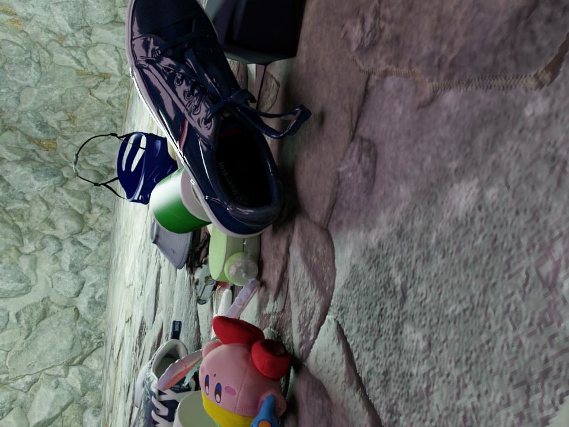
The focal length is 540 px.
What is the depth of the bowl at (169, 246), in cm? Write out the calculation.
Edge pixels: (150, 233), (190, 248)
Physical span parallel to the image plane ≈ 7.6 cm
Apparent span = √((190 − 150)² + (248 − 233)²) = 43 px
Depth = focal length × physical span ÷ apparent span = 540 × 7.6 ÷ 43 = 95.4 cm
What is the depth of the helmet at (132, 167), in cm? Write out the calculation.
Edge pixels: (72, 167), (177, 167)
Physical span parallel to the image plane ≈ 23.0 cm
Apparent span = 177 − 72 = 105 px
Depth = focal length × physical span ÷ apparent span = 540 × 23.0 ÷ 105 = 118.3 cm
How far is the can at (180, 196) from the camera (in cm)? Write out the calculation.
Edge pixels: (164, 178), (189, 232)
Physical span parallel to the image plane ≈ 8.3 cm
Apparent span = √((189 − 164)² + (232 − 178)²) = 60 px
Depth = focal length × physical span ÷ apparent span = 540 × 8.3 ÷ 60 = 74.7 cm
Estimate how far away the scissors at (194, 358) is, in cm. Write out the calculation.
Edge pixels: (257, 279), (163, 390)
Physical span parallel to the image plane ≈ 16.3 cm
Apparent span = √((257 − 163)² + (390 − 279)²) = 145 px
Depth = focal length × physical span ÷ apparent span = 540 × 16.3 ÷ 145 = 60.7 cm
